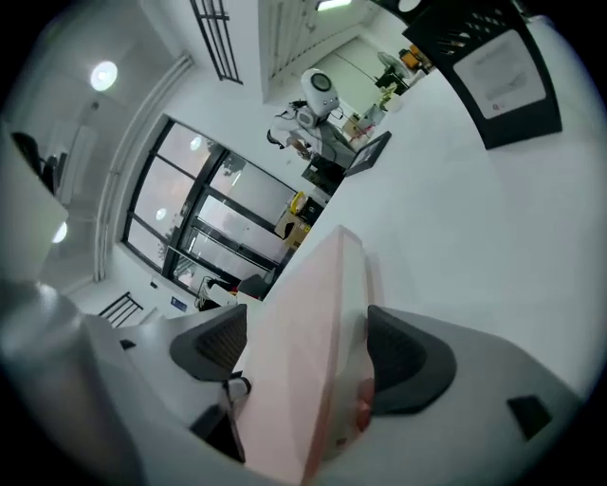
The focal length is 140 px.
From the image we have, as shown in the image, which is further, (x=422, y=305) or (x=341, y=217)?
(x=341, y=217)

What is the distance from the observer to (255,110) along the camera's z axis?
2258 mm

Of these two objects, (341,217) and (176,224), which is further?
(176,224)

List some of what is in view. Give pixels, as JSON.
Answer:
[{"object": "folder", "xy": [312, 305]}]

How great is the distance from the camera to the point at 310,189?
2.85 metres

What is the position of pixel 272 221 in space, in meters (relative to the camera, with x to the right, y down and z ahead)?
(-0.701, -0.360, 3.119)

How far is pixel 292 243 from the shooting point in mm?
2409

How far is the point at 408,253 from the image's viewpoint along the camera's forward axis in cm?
11.5

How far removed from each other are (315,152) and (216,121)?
2.28 m

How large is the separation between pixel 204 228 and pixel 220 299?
3158 millimetres

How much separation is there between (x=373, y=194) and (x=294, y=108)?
4.507ft

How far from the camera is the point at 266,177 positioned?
2.89 metres

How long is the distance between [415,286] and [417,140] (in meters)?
0.22

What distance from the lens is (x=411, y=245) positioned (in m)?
0.12

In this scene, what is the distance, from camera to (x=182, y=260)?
9.394 feet

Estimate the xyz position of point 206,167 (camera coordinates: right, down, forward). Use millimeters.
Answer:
(-2084, -1495, 2523)

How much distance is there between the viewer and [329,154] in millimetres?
1256
